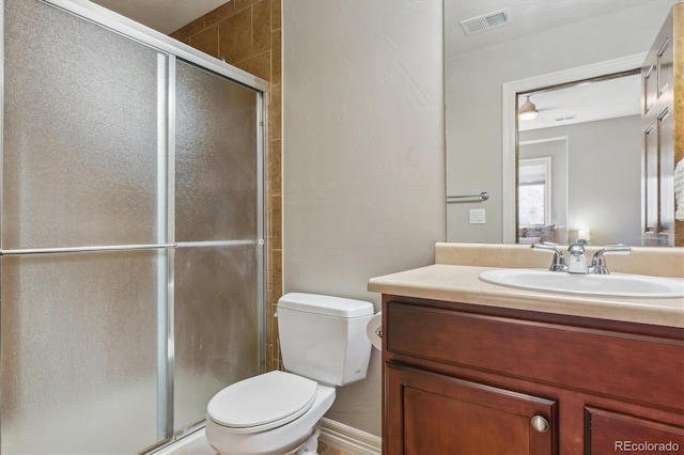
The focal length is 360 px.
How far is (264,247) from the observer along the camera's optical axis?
203cm

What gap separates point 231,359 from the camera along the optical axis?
1881 mm

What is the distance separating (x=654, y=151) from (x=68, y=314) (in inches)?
80.4

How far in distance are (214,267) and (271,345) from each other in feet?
1.87

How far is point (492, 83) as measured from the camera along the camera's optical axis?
1.43 metres

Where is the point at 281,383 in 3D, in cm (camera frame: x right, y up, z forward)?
(-25, -64, 150)

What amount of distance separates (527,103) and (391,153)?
0.55 metres

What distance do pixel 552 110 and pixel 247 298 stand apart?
163cm

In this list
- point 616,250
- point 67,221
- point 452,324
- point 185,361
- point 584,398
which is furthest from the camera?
point 185,361

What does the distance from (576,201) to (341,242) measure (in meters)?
0.97

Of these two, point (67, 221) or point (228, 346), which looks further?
point (228, 346)

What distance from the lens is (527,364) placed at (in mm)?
784

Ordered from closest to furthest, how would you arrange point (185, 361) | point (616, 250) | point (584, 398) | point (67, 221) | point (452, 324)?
1. point (584, 398)
2. point (452, 324)
3. point (616, 250)
4. point (67, 221)
5. point (185, 361)

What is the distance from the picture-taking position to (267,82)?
2.01m

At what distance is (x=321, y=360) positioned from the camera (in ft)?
5.15

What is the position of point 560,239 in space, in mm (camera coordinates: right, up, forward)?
(780, -44, 1299)

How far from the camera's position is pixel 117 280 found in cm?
143

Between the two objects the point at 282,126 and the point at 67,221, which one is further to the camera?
the point at 282,126

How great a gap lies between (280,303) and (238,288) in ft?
1.11

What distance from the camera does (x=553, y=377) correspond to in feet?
2.49

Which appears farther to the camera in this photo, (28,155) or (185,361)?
(185,361)

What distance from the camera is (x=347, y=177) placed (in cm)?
173

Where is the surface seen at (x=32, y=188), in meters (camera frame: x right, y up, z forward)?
(-1.02, 0.13, 1.20)
